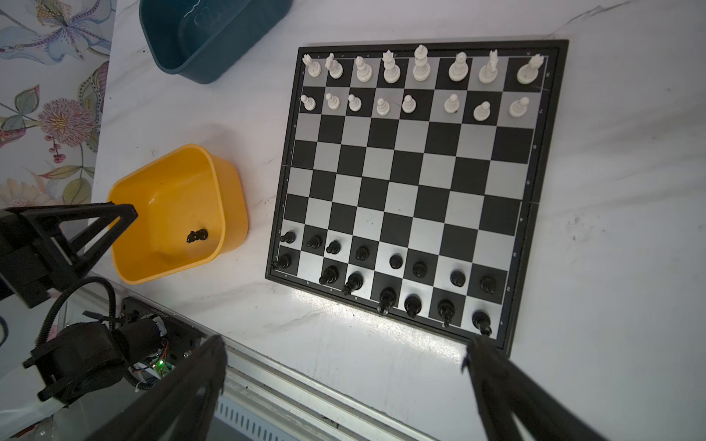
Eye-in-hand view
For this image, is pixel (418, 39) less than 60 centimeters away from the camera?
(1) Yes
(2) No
1
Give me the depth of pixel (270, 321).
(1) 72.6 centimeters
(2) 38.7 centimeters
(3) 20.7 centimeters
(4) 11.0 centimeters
2
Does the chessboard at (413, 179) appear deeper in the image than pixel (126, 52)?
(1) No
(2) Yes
1
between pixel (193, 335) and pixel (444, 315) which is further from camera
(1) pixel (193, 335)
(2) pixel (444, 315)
1
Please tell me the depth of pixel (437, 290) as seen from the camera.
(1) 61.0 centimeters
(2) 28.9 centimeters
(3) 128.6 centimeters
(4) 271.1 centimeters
2
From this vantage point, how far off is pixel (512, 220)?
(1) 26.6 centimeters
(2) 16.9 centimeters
1
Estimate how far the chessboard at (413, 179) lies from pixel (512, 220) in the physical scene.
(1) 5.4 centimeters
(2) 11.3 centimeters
2
